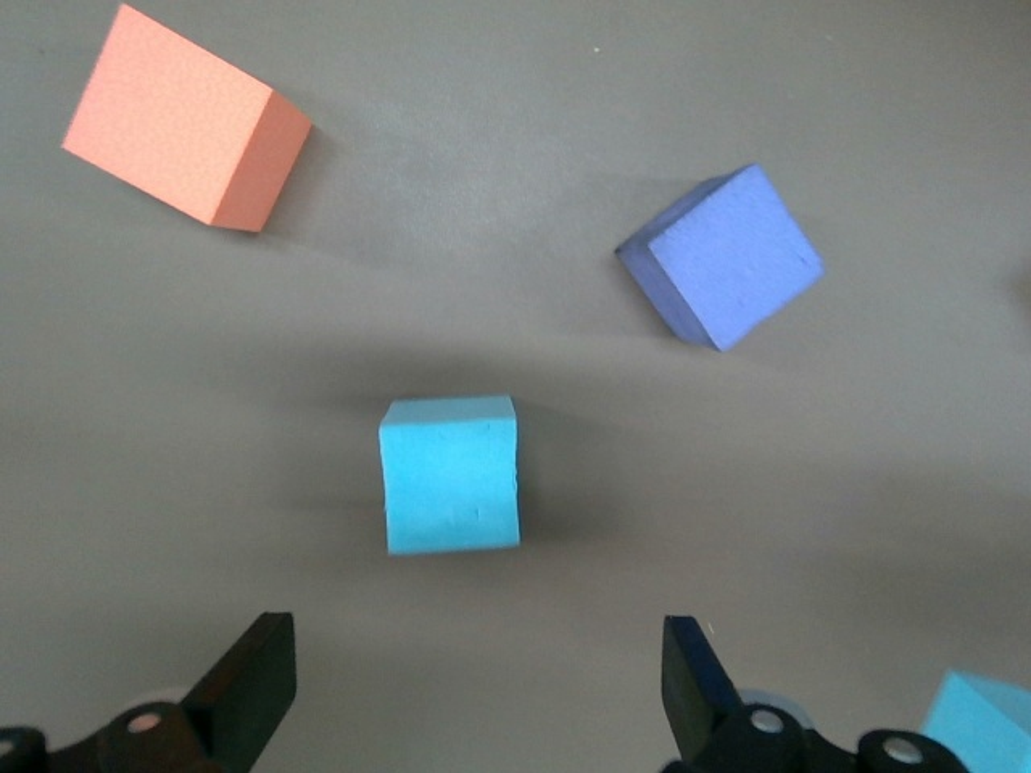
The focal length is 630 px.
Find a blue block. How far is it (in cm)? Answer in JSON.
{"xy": [448, 446], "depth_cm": 27.4}
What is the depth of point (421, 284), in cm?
31.8
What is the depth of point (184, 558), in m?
0.334
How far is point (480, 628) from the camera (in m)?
0.356
